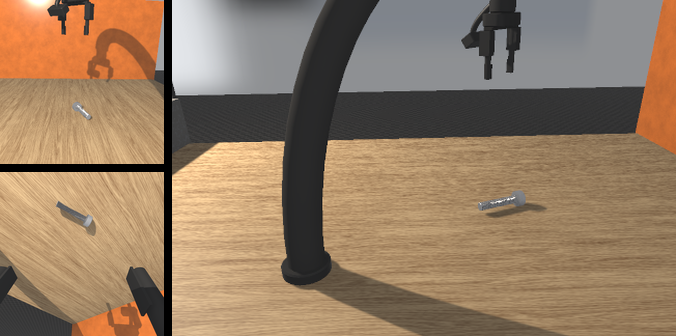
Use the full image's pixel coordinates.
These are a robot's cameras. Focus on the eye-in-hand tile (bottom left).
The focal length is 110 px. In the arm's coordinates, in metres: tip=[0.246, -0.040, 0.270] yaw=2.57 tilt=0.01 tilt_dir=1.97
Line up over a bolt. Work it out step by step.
Bolt: at (74, 213)
Where the gripper would land: (79, 200)
Error right in the picture: about -0.017 m
Error up in the picture: about -0.033 m
Picture right, in the arm's axes = (cos(yaw), sin(yaw)) = (cos(2.57), sin(2.57)) = (-0.841, 0.541)
Picture up, in the arm's axes = (-sin(yaw), cos(yaw)) = (-0.541, -0.841)
Move = error right * picture right + error up * picture up = -0.017 * (-0.841, 0.541) + (-0.033) * (-0.541, -0.841) = (0.032, 0.019) m
Goal = tip + move = (0.246, -0.040) + (0.032, 0.019) = (0.278, -0.021) m
Distance to move = sqrt(0.032^2 + 0.019^2) = 0.037 m
Lined up before the move (within 0.02 m)? 0.037 >= 0.02, so no
